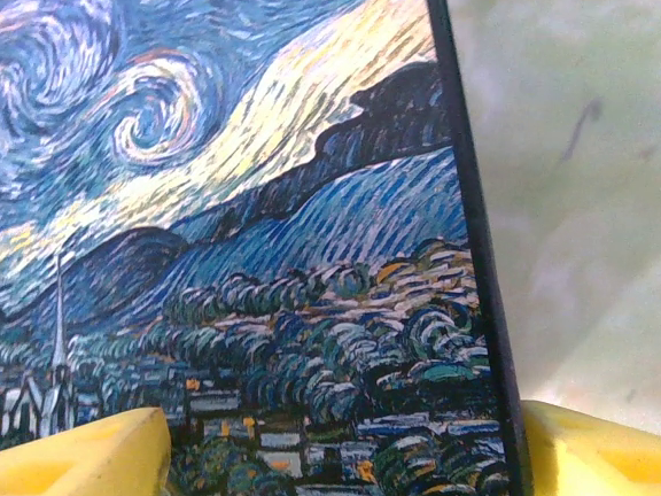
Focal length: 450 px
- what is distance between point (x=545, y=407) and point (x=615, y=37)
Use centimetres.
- Just about 14.8 cm.
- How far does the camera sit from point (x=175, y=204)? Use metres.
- I'd say 0.104 m.
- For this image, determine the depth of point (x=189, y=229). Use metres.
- 0.101 m from the camera.
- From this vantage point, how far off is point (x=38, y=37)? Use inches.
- Close to 5.3 in.
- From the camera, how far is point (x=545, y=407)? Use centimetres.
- Maybe 8.6 cm.
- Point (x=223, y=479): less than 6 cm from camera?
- No.
